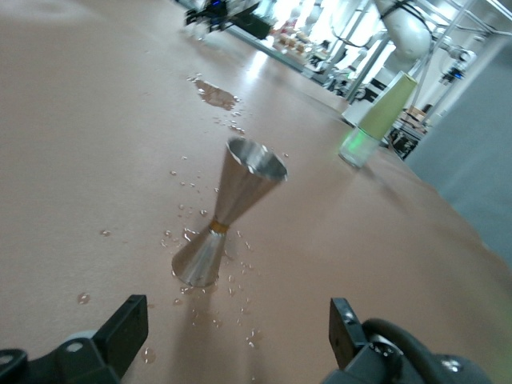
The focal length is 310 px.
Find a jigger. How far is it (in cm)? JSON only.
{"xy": [253, 170], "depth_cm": 19.6}
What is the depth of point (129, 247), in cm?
24.9
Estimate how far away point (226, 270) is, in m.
0.282
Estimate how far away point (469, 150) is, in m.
1.674
